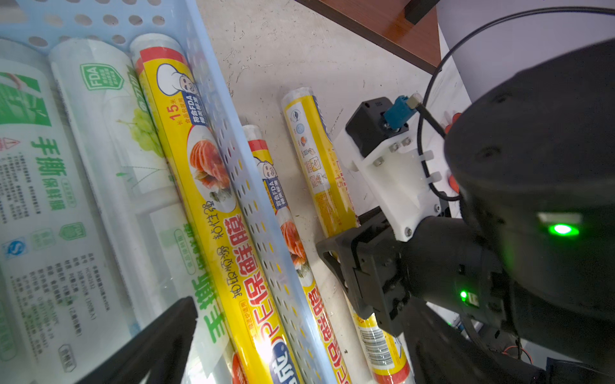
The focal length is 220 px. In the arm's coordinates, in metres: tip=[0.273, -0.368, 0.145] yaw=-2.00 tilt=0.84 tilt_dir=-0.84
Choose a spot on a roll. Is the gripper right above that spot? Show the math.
Roll: at (152, 236)
Going straight down, the gripper lands at: (260, 287)
Gap right in the image ~ -0.075 m
Gap up in the image ~ 0.034 m
Image right, in the arm's axes = (cos(yaw), sin(yaw)) = (cos(-2.00), sin(-2.00)) = (-0.416, -0.909)
Image up, in the arm's axes = (-sin(yaw), cos(yaw)) = (0.909, -0.416)
Move = gap right * image right + gap up * image up = -0.075 * (-0.416, -0.909) + 0.034 * (0.909, -0.416) = (0.062, 0.054) m
New position = tip + move = (0.273, -0.368) + (0.062, 0.054) = (0.335, -0.314) m
Length of the move = sqrt(0.062**2 + 0.054**2) = 0.082 m
Lined up (within 0.02 m)? 0.082 >= 0.02, so no
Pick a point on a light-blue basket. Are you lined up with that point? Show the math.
Light-blue basket: at (110, 26)
Going straight down, the gripper lands at: (260, 287)
Gap right in the image ~ -0.121 m
Gap up in the image ~ 0.170 m
Image right, in the arm's axes = (cos(yaw), sin(yaw)) = (cos(-2.00), sin(-2.00)) = (-0.416, -0.909)
Image up, in the arm's axes = (-sin(yaw), cos(yaw)) = (0.909, -0.416)
Move = gap right * image right + gap up * image up = -0.121 * (-0.416, -0.909) + 0.170 * (0.909, -0.416) = (0.205, 0.039) m
New position = tip + move = (0.273, -0.368) + (0.205, 0.039) = (0.478, -0.329) m
Length of the move = sqrt(0.205**2 + 0.039**2) = 0.209 m
Lined up (within 0.02 m)? 0.209 >= 0.02, so no
